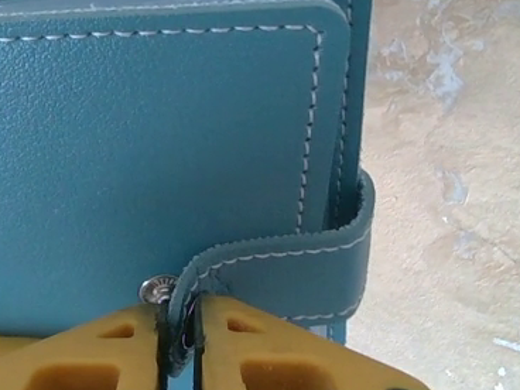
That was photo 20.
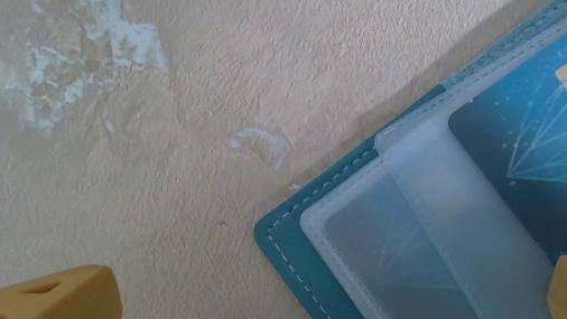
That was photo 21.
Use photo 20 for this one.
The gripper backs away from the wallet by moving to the right.
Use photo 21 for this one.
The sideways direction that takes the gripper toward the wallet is right.
